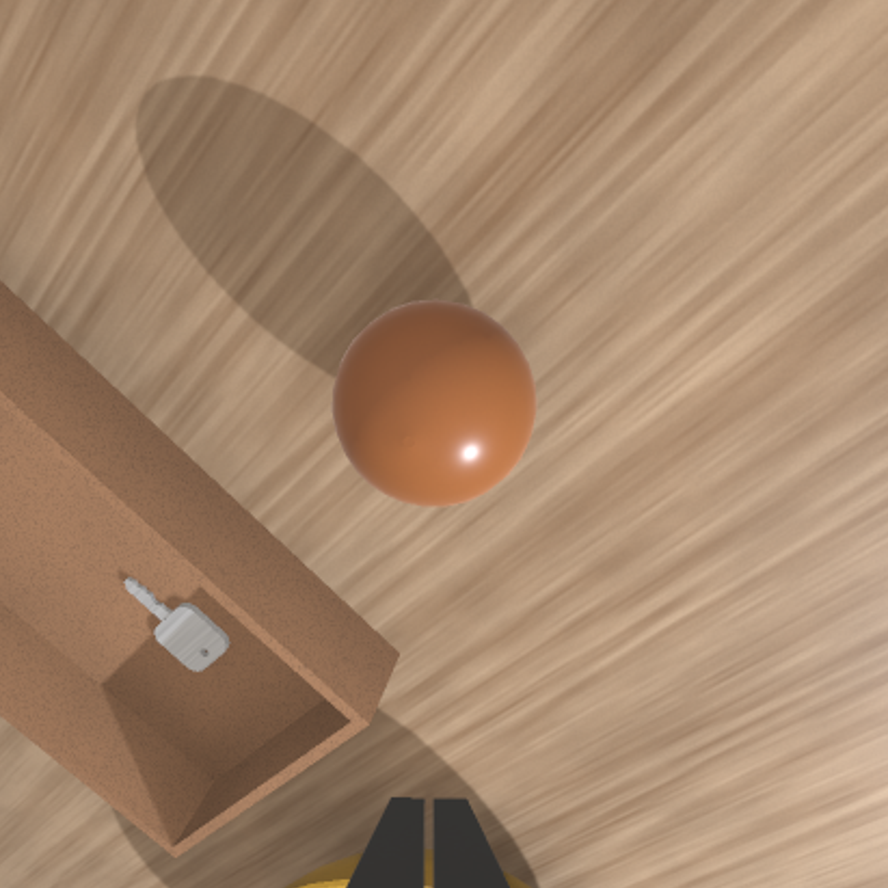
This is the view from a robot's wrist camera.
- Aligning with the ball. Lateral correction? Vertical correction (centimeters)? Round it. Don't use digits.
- right by zero centimetres, up by five centimetres
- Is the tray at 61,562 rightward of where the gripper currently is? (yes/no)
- no
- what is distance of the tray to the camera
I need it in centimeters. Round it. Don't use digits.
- thirty-one centimetres
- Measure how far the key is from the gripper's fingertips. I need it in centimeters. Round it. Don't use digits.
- twenty-two centimetres
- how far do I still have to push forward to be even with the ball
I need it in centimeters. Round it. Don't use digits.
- ten centimetres
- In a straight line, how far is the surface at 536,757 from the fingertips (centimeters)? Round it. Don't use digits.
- twenty-one centimetres
